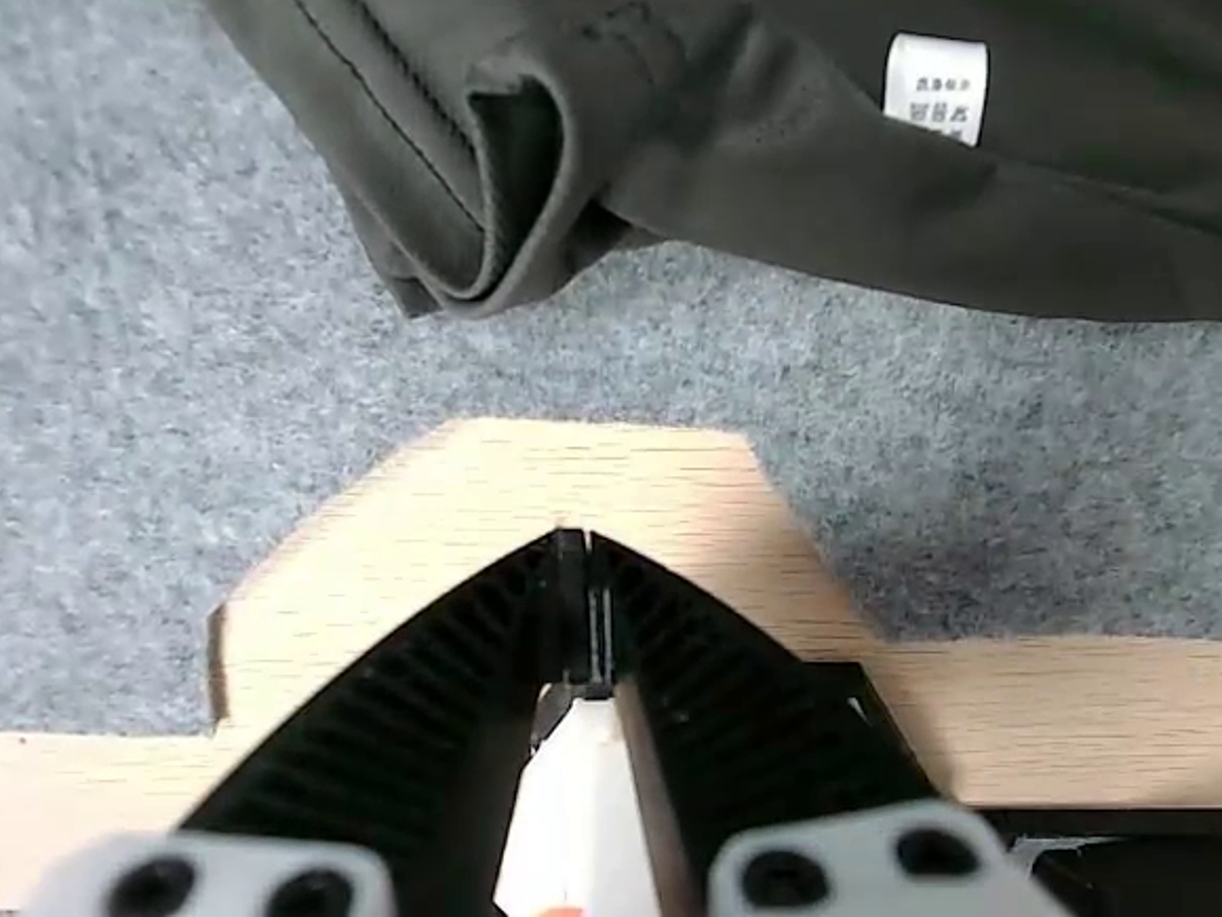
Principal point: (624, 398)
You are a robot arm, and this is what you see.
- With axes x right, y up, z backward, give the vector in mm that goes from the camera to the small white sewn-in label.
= 53, 55, -164
